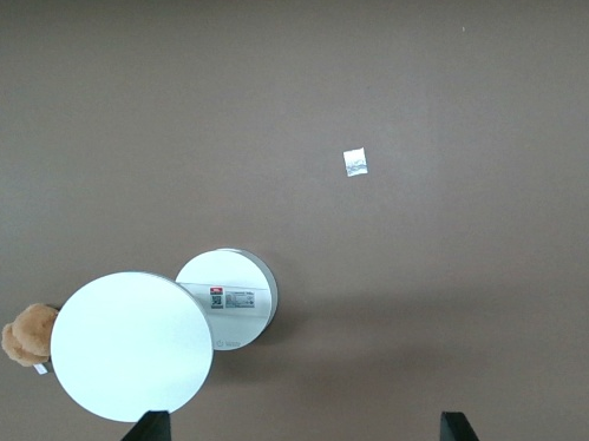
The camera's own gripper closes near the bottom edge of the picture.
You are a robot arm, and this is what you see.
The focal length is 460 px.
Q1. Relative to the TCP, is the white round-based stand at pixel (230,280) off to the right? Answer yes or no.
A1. No.

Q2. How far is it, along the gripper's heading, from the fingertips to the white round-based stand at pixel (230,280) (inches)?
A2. Roughly 14.4 in.

